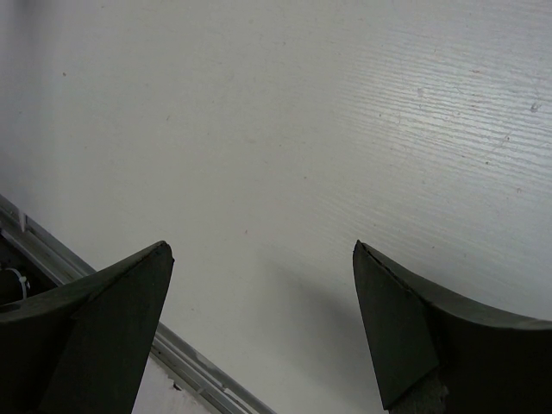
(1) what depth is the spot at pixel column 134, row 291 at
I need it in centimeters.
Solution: 11.0 centimeters, roughly.
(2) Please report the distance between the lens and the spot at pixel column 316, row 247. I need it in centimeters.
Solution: That's 26.4 centimeters.
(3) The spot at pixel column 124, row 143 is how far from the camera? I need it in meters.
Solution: Its depth is about 0.371 meters.
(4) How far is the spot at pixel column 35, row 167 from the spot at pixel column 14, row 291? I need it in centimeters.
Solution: roughly 17.0 centimeters
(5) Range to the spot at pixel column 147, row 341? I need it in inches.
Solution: It's 4.8 inches away.
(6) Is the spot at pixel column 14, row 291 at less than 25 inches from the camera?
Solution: yes
